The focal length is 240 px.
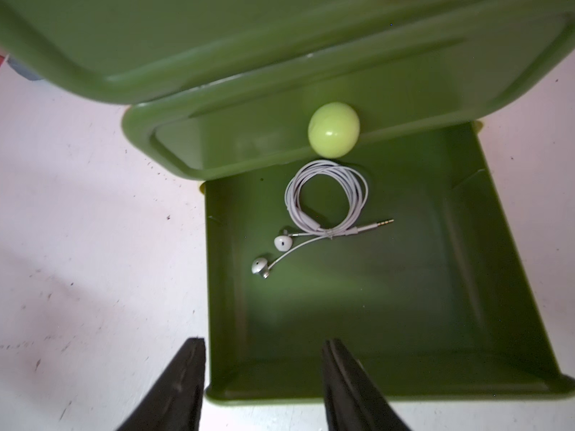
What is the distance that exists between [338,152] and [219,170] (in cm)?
7.7

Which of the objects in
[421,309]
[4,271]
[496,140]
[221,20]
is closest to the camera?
[221,20]

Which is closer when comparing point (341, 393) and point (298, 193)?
point (341, 393)

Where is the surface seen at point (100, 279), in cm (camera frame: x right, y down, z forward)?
(-20.1, 6.5, 24.3)

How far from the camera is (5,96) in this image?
0.343 metres

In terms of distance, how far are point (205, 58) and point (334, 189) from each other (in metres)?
0.165

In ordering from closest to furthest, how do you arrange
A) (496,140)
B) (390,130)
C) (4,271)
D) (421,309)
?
(390,130) → (421,309) → (496,140) → (4,271)

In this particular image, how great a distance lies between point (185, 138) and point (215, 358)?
0.142m

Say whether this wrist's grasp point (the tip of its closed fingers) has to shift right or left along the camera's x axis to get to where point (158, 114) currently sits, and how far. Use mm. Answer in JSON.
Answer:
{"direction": "left", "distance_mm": 48}

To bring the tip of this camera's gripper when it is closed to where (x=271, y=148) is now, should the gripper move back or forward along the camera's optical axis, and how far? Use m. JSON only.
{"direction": "forward", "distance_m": 0.046}

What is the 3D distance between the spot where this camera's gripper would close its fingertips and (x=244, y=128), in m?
0.096

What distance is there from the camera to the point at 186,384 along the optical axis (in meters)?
0.070

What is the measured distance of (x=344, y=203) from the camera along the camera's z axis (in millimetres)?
225

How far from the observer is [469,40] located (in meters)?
0.092

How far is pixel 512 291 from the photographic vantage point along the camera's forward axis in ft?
0.526

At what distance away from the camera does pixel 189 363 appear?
7.5 cm

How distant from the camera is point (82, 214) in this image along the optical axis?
267 millimetres

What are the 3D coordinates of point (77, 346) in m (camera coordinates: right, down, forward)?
(-0.215, 0.124, 0.228)

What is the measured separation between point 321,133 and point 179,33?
0.065 m

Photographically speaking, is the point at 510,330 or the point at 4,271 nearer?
the point at 510,330

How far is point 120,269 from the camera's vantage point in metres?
0.243

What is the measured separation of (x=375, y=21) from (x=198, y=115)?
0.075 m

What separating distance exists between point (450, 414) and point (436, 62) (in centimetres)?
21.2

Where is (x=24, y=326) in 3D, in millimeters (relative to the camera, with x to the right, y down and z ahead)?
(-289, 114, 241)

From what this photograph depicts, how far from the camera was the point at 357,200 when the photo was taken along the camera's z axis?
222mm

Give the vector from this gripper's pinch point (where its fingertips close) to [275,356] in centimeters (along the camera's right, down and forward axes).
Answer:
(-0.3, 5.9, 10.6)

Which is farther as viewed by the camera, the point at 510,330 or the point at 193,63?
the point at 510,330
